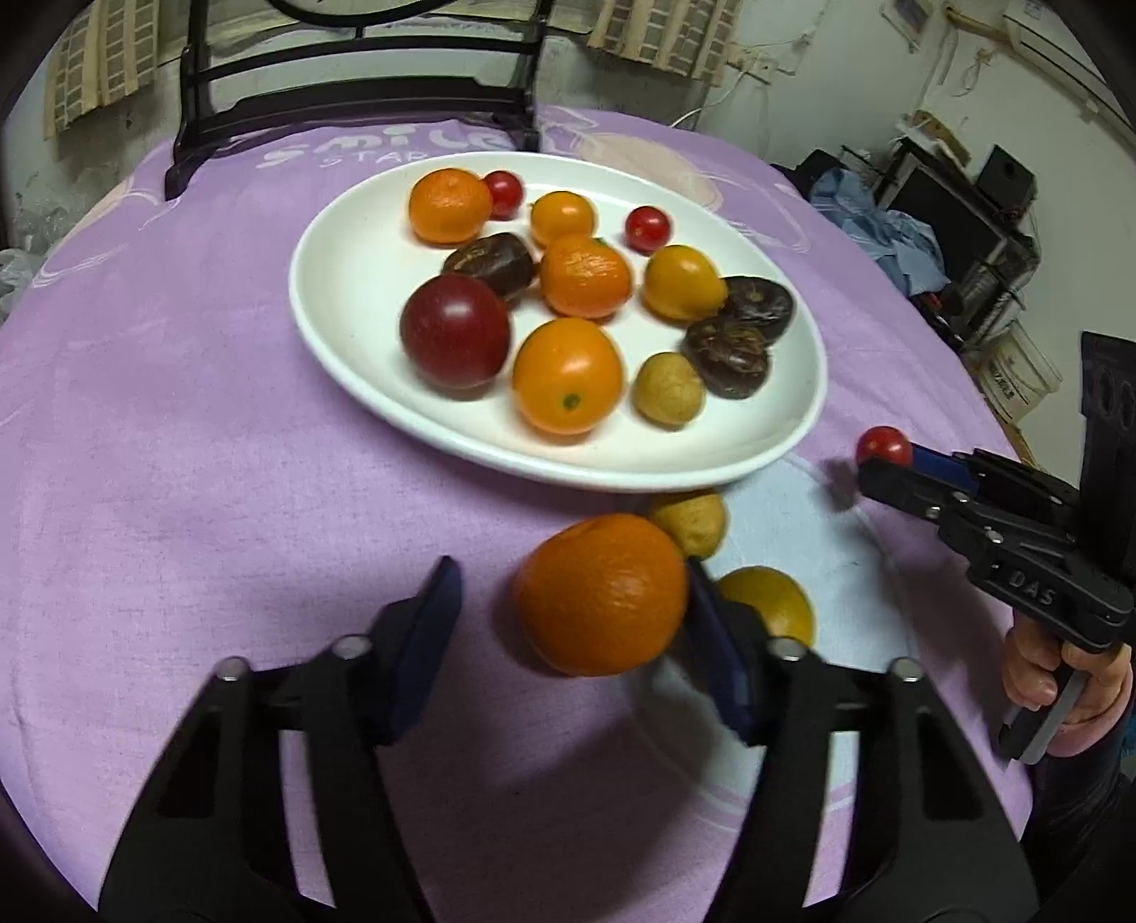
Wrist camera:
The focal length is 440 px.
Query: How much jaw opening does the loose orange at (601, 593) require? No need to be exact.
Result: 4 centimetres
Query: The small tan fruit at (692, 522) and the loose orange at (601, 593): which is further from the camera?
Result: the small tan fruit
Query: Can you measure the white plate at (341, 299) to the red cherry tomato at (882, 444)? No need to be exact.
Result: 24 centimetres
